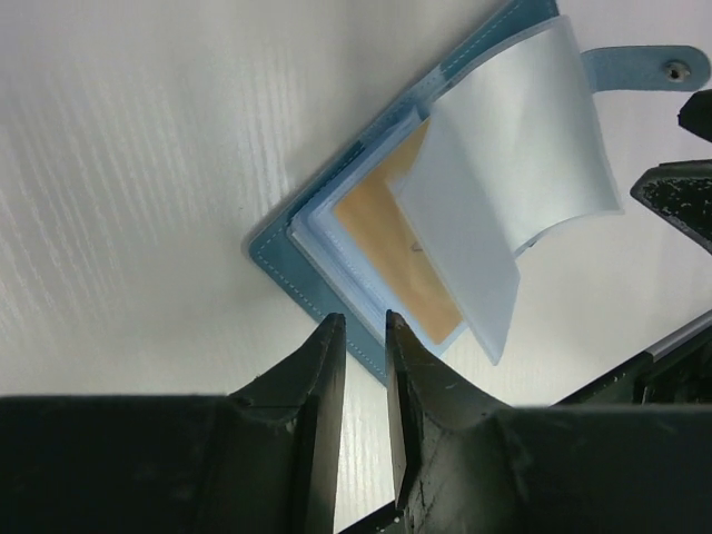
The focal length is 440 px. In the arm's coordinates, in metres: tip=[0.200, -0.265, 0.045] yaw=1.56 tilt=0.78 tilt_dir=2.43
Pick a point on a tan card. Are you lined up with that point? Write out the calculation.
Tan card: at (384, 238)
Spot straight below the gripper: (330, 300)
Offset right in the image ≈ 0.021 m
Offset up in the image ≈ 0.023 m
Image right, in the arm's axes = (cos(yaw), sin(yaw)) = (cos(1.56), sin(1.56)) = (0.011, 1.000)
Image up, in the arm's axes = (-sin(yaw), cos(yaw)) = (-1.000, 0.011)
Move = offset right × image right + offset up × image up = 0.021 × (0.011, 1.000) + 0.023 × (-1.000, 0.011) = (-0.023, 0.021) m
Target = tip + move = (0.200, -0.265) + (-0.023, 0.021) = (0.177, -0.244) m
Length of the move = √((-0.023)² + 0.021²) = 0.031 m
Lined up (within 0.02 m)? 0.031 ≥ 0.02, so no
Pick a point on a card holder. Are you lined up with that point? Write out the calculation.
Card holder: at (292, 259)
Spot straight below the gripper: (330, 300)
Offset right in the image ≈ -0.015 m
Offset up in the image ≈ 0.019 m
Image right, in the arm's axes = (cos(yaw), sin(yaw)) = (cos(1.56), sin(1.56)) = (0.011, 1.000)
Image up, in the arm's axes = (-sin(yaw), cos(yaw)) = (-1.000, 0.011)
Move = offset right × image right + offset up × image up = -0.015 × (0.011, 1.000) + 0.019 × (-1.000, 0.011) = (-0.019, -0.015) m
Target = tip + move = (0.200, -0.265) + (-0.019, -0.015) = (0.181, -0.280) m
Length of the move = √((-0.019)² + (-0.015)²) = 0.024 m
Lined up (within 0.02 m)? 0.024 ≥ 0.02, so no
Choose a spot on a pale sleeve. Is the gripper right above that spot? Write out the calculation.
Pale sleeve: at (512, 167)
Spot straight below the gripper: (330, 300)
Offset right in the image ≈ 0.085 m
Offset up in the image ≈ 0.047 m
Image right, in the arm's axes = (cos(yaw), sin(yaw)) = (cos(1.56), sin(1.56)) = (0.011, 1.000)
Image up, in the arm's axes = (-sin(yaw), cos(yaw)) = (-1.000, 0.011)
Move = offset right × image right + offset up × image up = 0.085 × (0.011, 1.000) + 0.047 × (-1.000, 0.011) = (-0.046, 0.086) m
Target = tip + move = (0.200, -0.265) + (-0.046, 0.086) = (0.154, -0.179) m
Length of the move = √((-0.046)² + 0.086²) = 0.098 m
Lined up (within 0.02 m)? 0.098 ≥ 0.02, so no
